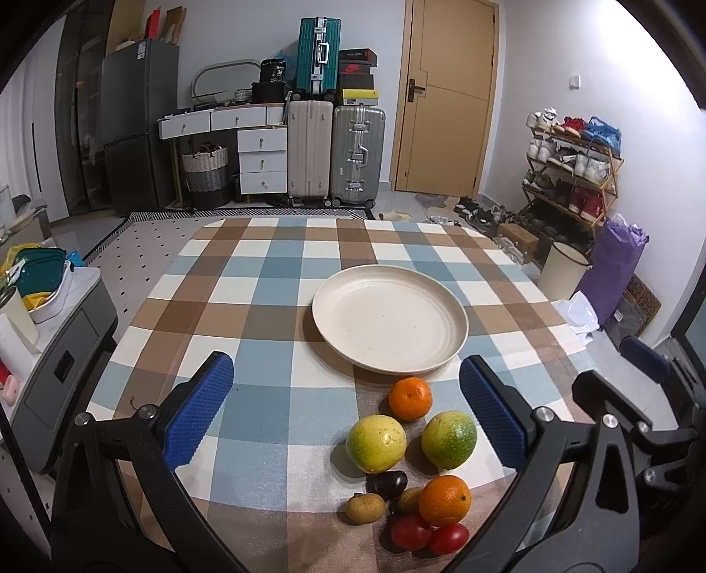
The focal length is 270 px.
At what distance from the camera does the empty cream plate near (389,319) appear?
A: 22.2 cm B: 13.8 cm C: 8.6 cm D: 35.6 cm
D
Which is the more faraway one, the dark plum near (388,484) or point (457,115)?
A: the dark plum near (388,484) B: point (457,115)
B
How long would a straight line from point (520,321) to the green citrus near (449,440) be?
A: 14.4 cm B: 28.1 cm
B
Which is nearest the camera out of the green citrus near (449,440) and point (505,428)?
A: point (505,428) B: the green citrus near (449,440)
A
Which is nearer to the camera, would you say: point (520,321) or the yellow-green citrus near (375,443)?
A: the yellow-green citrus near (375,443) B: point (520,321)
A
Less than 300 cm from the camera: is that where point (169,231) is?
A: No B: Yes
B
